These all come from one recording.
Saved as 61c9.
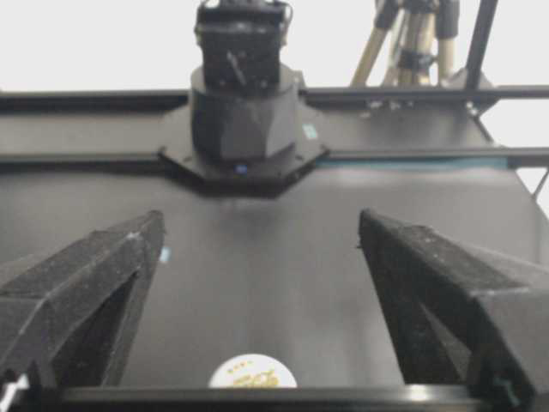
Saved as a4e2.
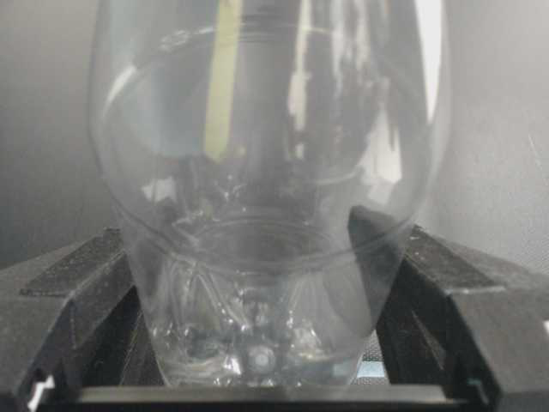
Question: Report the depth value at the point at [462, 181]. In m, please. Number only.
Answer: 0.200

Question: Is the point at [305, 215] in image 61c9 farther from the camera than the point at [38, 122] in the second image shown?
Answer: yes

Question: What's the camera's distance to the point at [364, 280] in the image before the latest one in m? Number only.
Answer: 0.445

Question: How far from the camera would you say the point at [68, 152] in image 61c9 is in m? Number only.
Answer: 0.586

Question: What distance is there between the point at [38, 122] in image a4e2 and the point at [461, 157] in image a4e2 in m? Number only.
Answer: 0.154

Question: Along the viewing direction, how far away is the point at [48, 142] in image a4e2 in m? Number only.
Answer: 0.191

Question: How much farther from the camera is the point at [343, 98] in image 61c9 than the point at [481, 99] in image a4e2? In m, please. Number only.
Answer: 0.496

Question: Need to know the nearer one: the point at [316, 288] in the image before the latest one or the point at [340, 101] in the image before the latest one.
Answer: point at [316, 288] in the image before the latest one

